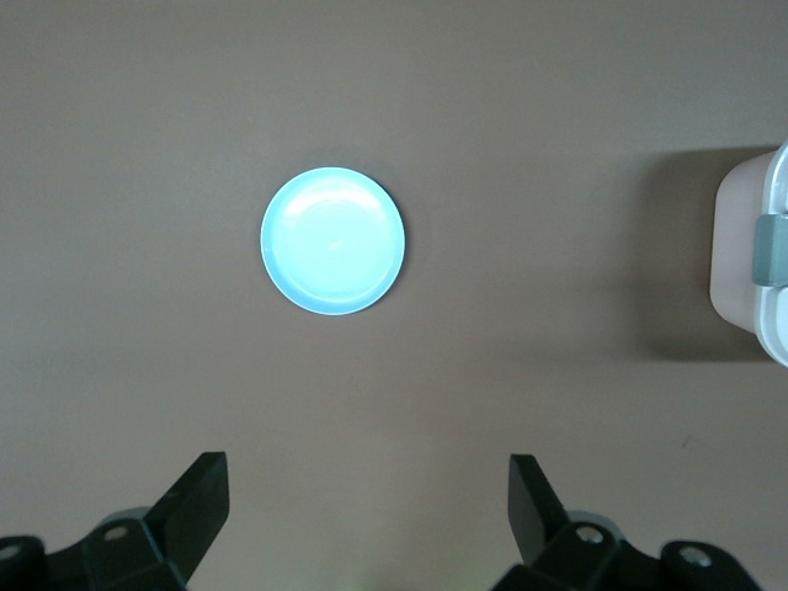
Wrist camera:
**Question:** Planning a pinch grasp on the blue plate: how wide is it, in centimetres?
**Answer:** 18.5

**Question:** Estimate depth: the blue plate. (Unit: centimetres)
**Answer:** 61.3

